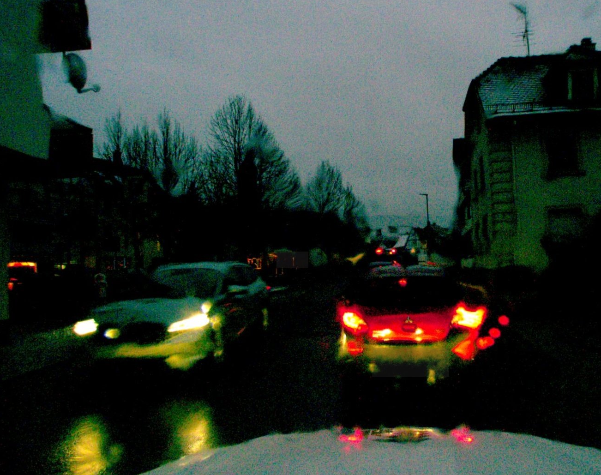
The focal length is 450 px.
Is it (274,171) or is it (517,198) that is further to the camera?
(274,171)

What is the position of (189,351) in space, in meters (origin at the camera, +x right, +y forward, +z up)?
(-1.52, 6.73, -1.62)

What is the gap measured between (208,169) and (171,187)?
13.3 meters

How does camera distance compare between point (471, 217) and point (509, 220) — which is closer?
point (509, 220)

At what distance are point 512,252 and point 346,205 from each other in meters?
31.7

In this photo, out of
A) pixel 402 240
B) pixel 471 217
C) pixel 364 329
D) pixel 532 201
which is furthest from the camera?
pixel 402 240

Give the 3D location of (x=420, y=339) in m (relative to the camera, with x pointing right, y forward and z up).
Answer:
(1.31, 4.69, -1.10)

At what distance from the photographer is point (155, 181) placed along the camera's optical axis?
1384 centimetres

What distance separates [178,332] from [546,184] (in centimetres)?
1398

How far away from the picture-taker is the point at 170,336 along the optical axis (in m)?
6.75

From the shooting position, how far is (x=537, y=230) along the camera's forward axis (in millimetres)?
15151

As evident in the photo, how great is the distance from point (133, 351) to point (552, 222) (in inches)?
569

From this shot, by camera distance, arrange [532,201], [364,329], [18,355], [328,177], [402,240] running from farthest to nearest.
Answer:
[402,240] → [328,177] → [532,201] → [18,355] → [364,329]

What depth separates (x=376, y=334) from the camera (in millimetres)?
4873

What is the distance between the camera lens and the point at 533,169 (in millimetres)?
15297

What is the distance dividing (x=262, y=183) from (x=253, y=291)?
2597cm

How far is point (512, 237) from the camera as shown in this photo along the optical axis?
15.4 meters

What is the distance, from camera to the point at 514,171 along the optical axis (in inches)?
607

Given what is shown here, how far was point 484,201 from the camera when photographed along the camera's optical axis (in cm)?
1823

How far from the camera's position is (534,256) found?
15121mm

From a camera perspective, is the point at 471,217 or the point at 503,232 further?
the point at 471,217

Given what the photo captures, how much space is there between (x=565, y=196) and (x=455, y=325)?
1316 cm

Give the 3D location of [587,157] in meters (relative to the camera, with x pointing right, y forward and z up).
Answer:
(10.42, 14.78, 2.92)
